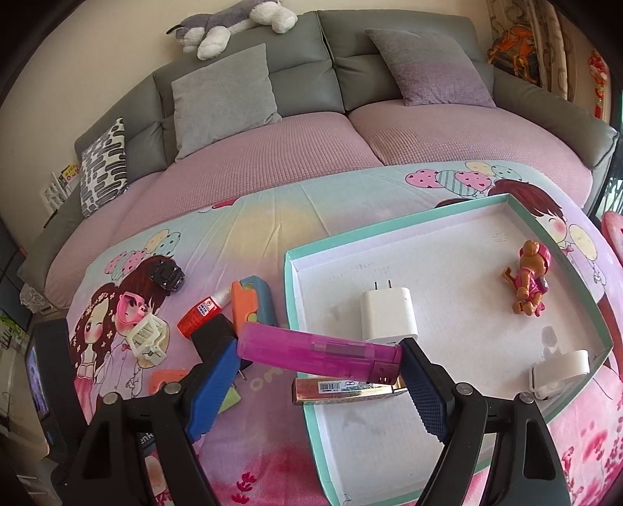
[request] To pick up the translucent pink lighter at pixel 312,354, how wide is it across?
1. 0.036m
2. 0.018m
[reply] 2. 0.018m
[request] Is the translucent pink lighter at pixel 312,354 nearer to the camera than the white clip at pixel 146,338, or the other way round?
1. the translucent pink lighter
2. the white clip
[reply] 1. the translucent pink lighter
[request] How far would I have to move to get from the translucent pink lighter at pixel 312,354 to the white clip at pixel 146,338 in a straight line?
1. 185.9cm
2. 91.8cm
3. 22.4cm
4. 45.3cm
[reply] 3. 22.4cm
